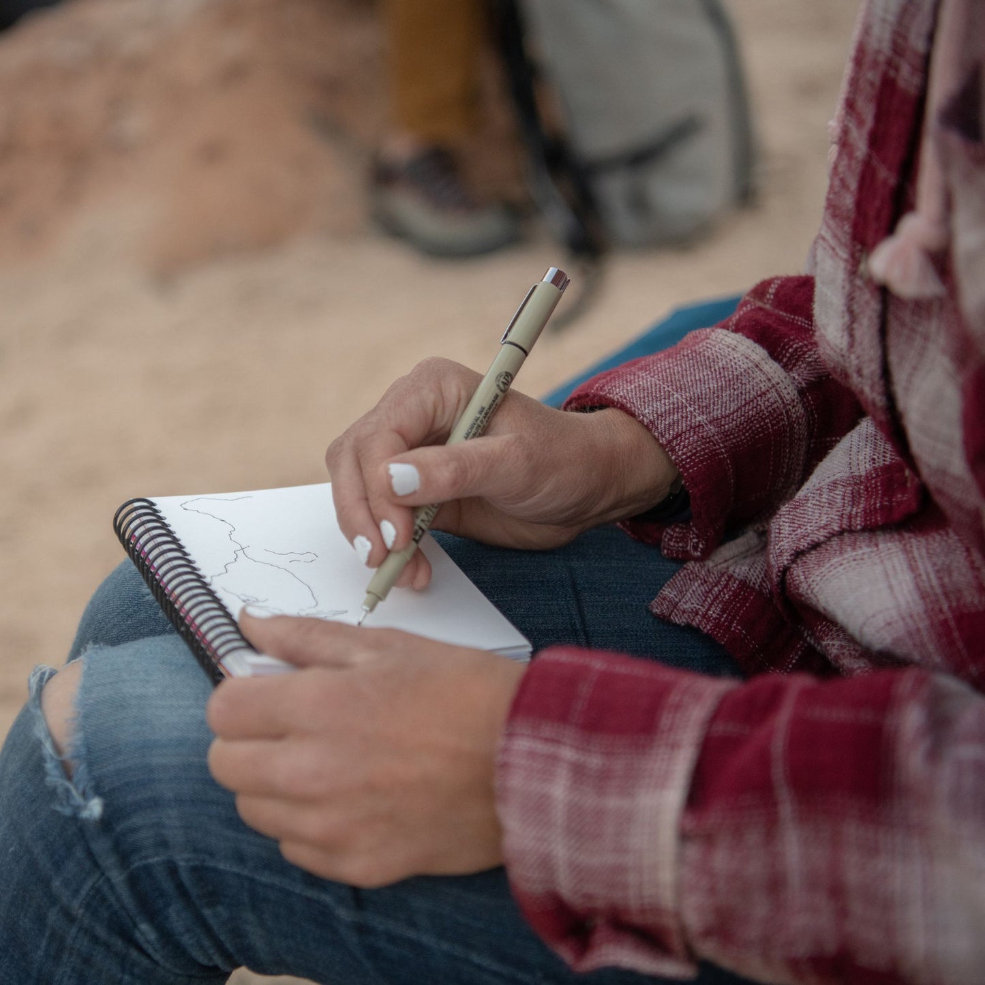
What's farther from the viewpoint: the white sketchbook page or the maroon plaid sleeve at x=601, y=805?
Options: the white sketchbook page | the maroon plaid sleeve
the white sketchbook page
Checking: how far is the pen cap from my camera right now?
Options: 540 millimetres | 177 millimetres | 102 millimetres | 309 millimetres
540 millimetres
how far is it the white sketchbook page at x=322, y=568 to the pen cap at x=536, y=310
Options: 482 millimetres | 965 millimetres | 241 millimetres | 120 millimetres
120 millimetres
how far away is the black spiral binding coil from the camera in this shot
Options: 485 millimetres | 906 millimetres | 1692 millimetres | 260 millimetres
485 millimetres
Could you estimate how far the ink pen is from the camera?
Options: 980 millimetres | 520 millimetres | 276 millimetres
520 millimetres
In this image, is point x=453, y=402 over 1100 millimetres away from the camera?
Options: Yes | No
No
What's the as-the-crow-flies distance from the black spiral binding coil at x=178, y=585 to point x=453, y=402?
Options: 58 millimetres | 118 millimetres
118 millimetres
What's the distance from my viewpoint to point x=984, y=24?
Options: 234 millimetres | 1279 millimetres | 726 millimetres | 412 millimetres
412 millimetres
